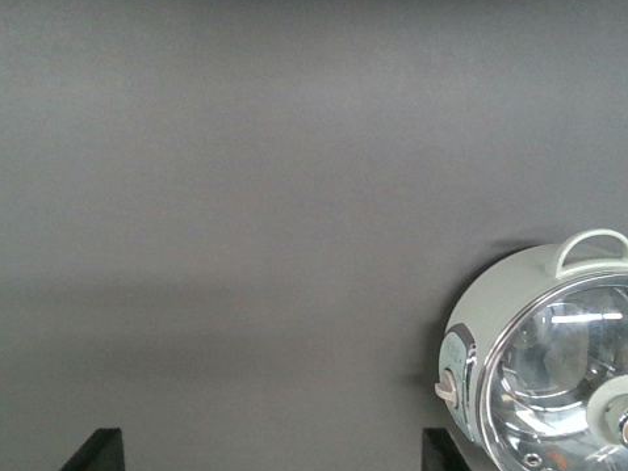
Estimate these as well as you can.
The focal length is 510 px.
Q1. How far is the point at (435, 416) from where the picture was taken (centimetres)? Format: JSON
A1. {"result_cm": 60.9}

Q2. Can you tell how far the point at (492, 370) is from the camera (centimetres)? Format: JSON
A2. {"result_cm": 47.2}

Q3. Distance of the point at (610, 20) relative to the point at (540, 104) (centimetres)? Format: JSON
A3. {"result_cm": 10.3}

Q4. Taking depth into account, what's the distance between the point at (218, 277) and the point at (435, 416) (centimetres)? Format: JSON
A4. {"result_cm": 31.1}

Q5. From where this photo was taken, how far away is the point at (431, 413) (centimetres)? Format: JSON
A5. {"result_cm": 60.8}

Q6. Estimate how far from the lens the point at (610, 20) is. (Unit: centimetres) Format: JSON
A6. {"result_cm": 53.6}

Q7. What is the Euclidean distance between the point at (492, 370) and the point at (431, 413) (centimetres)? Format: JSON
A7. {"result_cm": 16.5}

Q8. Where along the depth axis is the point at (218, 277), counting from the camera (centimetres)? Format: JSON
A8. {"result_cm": 57.0}

